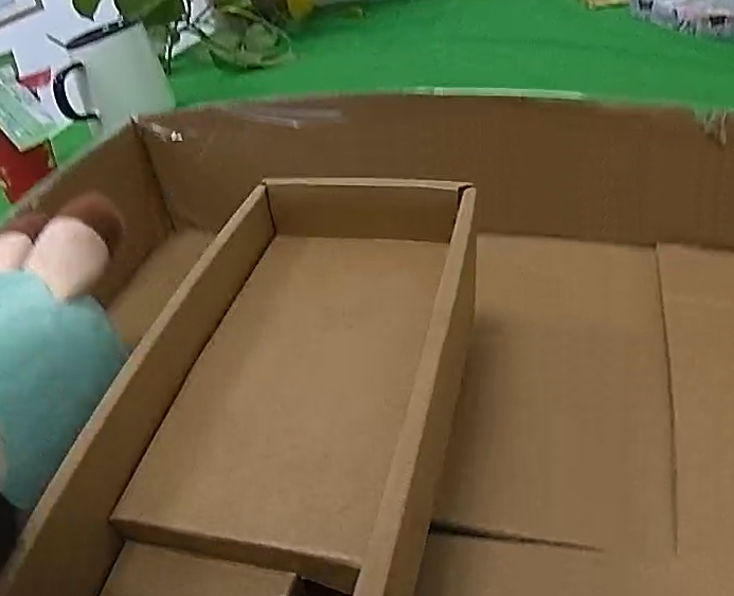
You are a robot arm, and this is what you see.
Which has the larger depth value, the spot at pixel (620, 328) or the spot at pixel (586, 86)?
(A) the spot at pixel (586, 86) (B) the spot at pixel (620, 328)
A

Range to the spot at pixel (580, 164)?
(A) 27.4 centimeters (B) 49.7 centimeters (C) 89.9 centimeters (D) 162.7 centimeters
A

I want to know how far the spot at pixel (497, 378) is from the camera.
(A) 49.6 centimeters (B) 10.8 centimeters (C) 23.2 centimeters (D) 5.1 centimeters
C

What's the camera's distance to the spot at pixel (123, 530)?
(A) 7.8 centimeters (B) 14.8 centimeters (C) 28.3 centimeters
B

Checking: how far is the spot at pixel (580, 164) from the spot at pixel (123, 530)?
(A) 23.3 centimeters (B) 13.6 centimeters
A

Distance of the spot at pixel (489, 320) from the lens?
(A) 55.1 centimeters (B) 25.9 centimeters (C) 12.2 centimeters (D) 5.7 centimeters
B

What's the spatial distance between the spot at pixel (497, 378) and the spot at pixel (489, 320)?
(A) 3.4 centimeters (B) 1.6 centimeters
A

